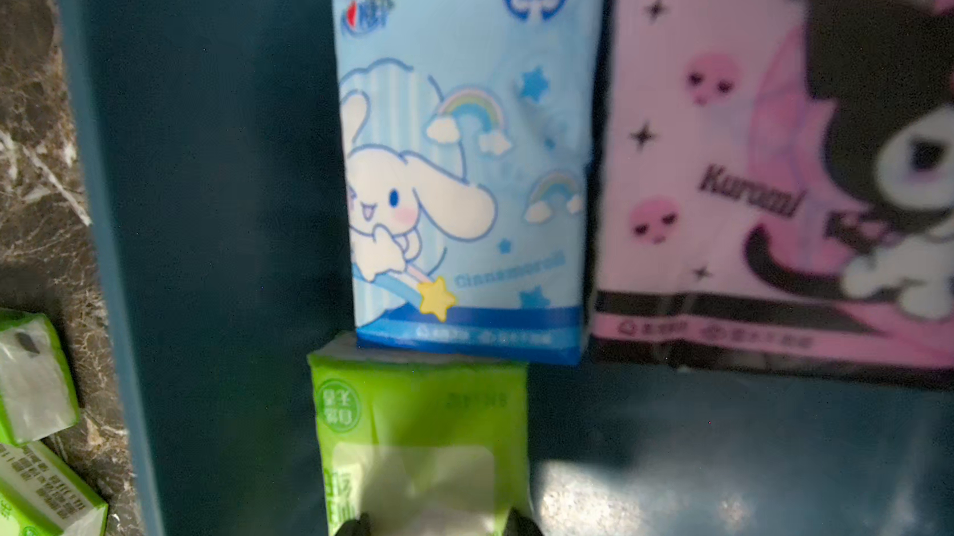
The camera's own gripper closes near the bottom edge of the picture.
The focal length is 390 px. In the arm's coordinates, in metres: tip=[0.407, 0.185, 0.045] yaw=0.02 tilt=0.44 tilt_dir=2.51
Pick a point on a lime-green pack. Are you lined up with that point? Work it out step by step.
Lime-green pack: pixel (417, 426)
Where the gripper would land: (435, 533)
Offset right in the image ≈ -0.002 m
Offset up in the image ≈ 0.029 m
Image right, in the arm's axes = (cos(yaw), sin(yaw)) = (cos(0.02), sin(0.02)) = (1.000, 0.020)
Image up, in the arm's axes = (-sin(yaw), cos(yaw)) = (-0.020, 1.000)
Move = offset right * image right + offset up * image up = -0.002 * (1.000, 0.020) + 0.029 * (-0.020, 1.000) = (-0.003, 0.029) m
Target = tip + move = (0.407, 0.185) + (-0.003, 0.029) = (0.404, 0.214) m
Length of the move = sqrt((-0.003)^2 + 0.029^2) = 0.029 m
Lined up (within 0.02 m)? 0.029 >= 0.02, so no
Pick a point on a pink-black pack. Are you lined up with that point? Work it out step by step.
Pink-black pack: pixel (780, 170)
Where the gripper would land: (435, 533)
Offset right in the image ≈ 0.056 m
Offset up in the image ≈ 0.077 m
Image right, in the arm's axes = (cos(yaw), sin(yaw)) = (cos(0.02), sin(0.02)) = (1.000, 0.020)
Image up, in the arm's axes = (-sin(yaw), cos(yaw)) = (-0.020, 1.000)
Move = offset right * image right + offset up * image up = 0.056 * (1.000, 0.020) + 0.077 * (-0.020, 1.000) = (0.054, 0.078) m
Target = tip + move = (0.407, 0.185) + (0.054, 0.078) = (0.461, 0.263) m
Length of the move = sqrt(0.054^2 + 0.078^2) = 0.095 m
Lined up (within 0.02 m)? 0.095 >= 0.02, so no
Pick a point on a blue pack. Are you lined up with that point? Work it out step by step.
Blue pack: pixel (459, 170)
Where the gripper would land: (435, 533)
Offset right in the image ≈ 0.006 m
Offset up in the image ≈ 0.079 m
Image right, in the arm's axes = (cos(yaw), sin(yaw)) = (cos(0.02), sin(0.02)) = (1.000, 0.020)
Image up, in the arm's axes = (-sin(yaw), cos(yaw)) = (-0.020, 1.000)
Move = offset right * image right + offset up * image up = 0.006 * (1.000, 0.020) + 0.079 * (-0.020, 1.000) = (0.004, 0.079) m
Target = tip + move = (0.407, 0.185) + (0.004, 0.079) = (0.411, 0.264) m
Length of the move = sqrt(0.004^2 + 0.079^2) = 0.079 m
Lined up (within 0.02 m)? 0.079 >= 0.02, so no
